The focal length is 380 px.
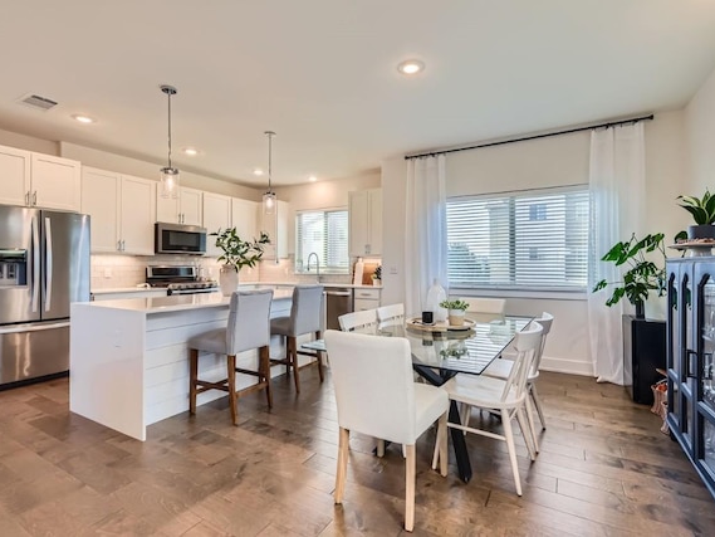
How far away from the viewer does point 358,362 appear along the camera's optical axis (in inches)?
68.6

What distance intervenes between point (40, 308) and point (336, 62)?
367cm

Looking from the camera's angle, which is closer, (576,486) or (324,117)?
(576,486)

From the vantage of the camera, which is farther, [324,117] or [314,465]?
[324,117]

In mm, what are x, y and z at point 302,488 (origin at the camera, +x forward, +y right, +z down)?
(2027, -292, 1160)

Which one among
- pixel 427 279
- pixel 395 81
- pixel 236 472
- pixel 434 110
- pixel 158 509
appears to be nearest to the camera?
pixel 158 509

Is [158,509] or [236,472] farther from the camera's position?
[236,472]

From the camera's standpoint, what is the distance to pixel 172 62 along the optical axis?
9.06 feet

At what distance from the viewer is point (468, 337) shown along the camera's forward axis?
255 cm

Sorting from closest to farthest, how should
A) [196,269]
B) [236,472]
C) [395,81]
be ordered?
[236,472], [395,81], [196,269]

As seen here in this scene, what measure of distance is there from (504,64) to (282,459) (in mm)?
3092

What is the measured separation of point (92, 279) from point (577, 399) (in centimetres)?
547

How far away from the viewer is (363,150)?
16.0 ft

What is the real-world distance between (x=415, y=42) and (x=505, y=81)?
958 millimetres

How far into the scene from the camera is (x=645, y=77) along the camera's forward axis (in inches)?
119

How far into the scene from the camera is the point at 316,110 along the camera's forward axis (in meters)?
3.63

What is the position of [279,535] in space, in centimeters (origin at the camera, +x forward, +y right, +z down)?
(168, -34, 116)

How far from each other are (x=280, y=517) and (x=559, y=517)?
1304 millimetres

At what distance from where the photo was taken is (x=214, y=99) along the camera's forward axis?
3383 mm

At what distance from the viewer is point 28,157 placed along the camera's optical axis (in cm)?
387

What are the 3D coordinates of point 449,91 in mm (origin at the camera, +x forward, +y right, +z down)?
(3237, 773, -1492)

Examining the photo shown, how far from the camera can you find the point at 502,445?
2.51m

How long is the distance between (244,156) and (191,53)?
2511mm
